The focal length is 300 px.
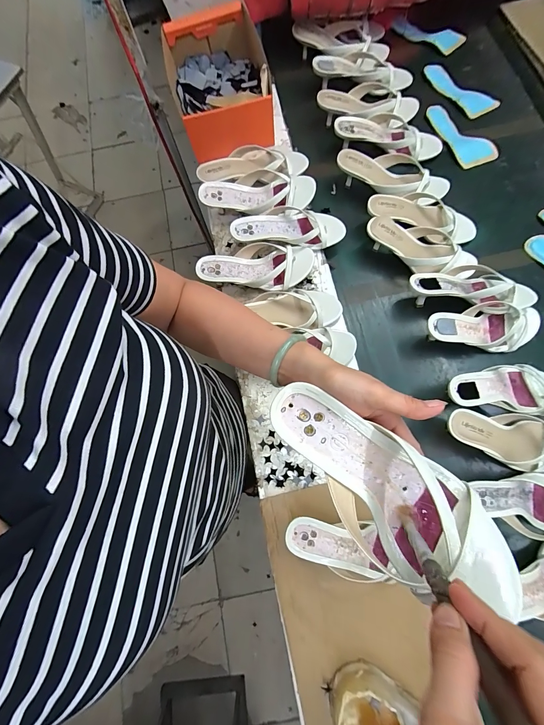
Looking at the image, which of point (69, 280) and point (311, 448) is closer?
point (69, 280)

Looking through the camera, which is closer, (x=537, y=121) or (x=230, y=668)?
(x=537, y=121)

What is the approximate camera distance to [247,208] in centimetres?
63.6

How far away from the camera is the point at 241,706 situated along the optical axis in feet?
3.39

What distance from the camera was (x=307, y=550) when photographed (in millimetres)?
456

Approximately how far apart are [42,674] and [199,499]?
148 mm

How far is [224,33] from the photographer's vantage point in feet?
2.38

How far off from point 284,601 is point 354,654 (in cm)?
12.5

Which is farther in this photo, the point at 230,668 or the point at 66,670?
the point at 230,668

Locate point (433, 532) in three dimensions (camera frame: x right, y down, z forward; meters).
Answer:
(0.139, 0.146, 0.261)

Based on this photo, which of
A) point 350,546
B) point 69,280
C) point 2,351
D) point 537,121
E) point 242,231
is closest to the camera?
point 2,351

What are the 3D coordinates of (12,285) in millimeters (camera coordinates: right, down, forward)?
(-142, -42, 166)

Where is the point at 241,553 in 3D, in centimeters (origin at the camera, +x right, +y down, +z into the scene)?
(-12.2, 75.6, 119.2)

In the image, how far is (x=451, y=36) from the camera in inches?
35.53

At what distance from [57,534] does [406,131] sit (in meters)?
1.00

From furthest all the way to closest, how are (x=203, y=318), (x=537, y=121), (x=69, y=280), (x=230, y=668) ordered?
1. (x=230, y=668)
2. (x=537, y=121)
3. (x=203, y=318)
4. (x=69, y=280)

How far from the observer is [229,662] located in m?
1.11

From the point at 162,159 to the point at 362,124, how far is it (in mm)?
1352

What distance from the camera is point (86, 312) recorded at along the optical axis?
19.4cm

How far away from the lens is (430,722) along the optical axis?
4.95 inches

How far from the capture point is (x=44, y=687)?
0.529ft

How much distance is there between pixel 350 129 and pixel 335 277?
0.37 meters

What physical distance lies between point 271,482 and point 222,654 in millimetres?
1054
